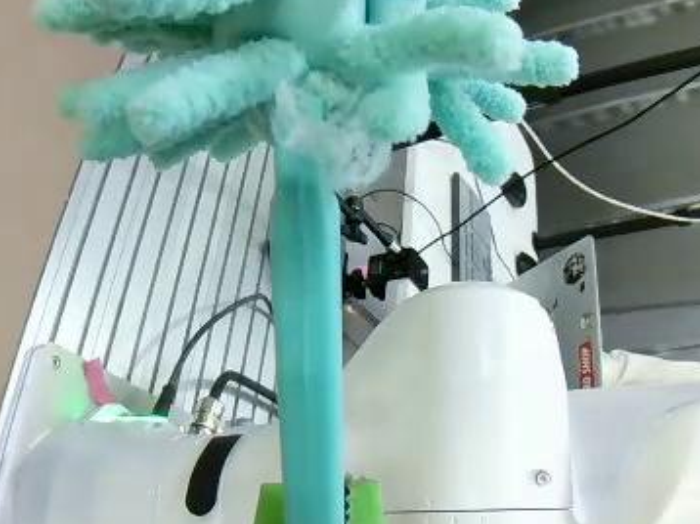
[request] What is the true 3D distance from the point at [284, 79] to the point at [562, 292]? (Unit: cm)
[reply] 109.7 cm.
[request] Order the point at [225, 417] and the point at [699, 42] by distance to the camera: which is closest?
[reply] The point at [225, 417].
[request] Depth of the point at [284, 79] from the viewer? (Unit: cm)
[reply] 9.6 cm.
[request] How far does the camera sit from the point at [562, 292]? (Unit: cm)
[reply] 113.0 cm.
[request] Which is the far one, the point at [599, 192] or the point at [309, 382]?
[reply] The point at [599, 192].
[request] Checking: how far is the point at [108, 305] from my camera right now? (Unit: cm)
[reply] 61.3 cm.
[request] How far is the point at [699, 42] away from the point at [108, 305]? (Unit: cm)
[reply] 345.3 cm.
